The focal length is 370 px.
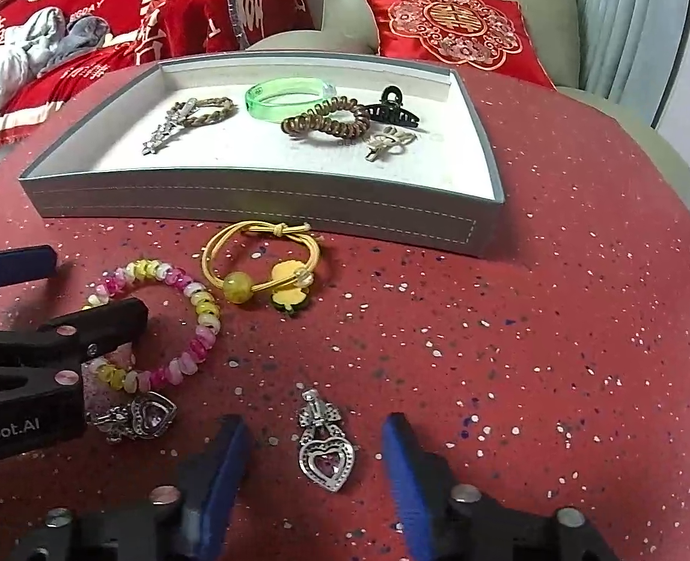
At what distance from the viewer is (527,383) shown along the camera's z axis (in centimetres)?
13.9

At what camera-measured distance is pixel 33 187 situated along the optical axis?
0.172 m

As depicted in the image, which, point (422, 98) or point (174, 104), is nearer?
point (174, 104)

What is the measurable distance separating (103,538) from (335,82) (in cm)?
35.7

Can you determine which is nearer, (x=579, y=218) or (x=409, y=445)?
(x=409, y=445)

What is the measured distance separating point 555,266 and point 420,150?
0.117 m

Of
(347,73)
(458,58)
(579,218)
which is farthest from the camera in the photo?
(458,58)

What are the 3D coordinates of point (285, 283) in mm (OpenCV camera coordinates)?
(-25, 1, 153)

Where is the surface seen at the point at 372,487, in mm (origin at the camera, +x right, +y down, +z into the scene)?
(10, 69, 111)

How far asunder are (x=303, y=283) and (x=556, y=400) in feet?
0.398

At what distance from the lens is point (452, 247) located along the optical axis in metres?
0.179

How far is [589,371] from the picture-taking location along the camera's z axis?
14.4 cm

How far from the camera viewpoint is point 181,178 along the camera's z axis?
0.165 meters

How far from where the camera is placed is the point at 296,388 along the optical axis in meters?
0.133

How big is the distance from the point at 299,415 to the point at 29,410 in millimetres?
91

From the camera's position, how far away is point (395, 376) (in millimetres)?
138

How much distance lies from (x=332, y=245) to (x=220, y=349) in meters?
0.074

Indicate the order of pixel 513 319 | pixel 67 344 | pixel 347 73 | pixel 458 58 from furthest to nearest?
pixel 458 58, pixel 347 73, pixel 513 319, pixel 67 344

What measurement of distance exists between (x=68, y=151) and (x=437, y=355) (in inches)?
11.27

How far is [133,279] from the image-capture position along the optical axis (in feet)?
0.512

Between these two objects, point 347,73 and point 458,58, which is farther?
point 458,58

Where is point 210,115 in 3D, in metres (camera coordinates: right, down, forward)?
(-0.099, -0.131, 0.253)

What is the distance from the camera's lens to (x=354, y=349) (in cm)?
14.5
